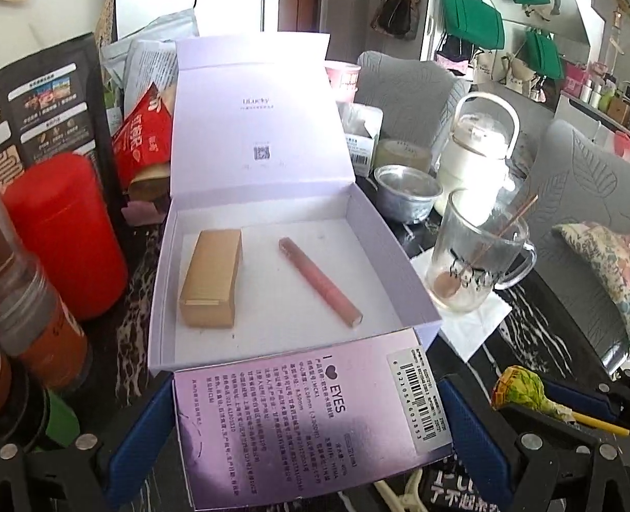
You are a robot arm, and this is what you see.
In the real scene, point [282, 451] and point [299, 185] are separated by 0.320 m, point to point.
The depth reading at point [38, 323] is 0.162 m.
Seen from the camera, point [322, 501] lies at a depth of 0.169 m.
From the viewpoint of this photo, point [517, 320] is 0.307 m away.
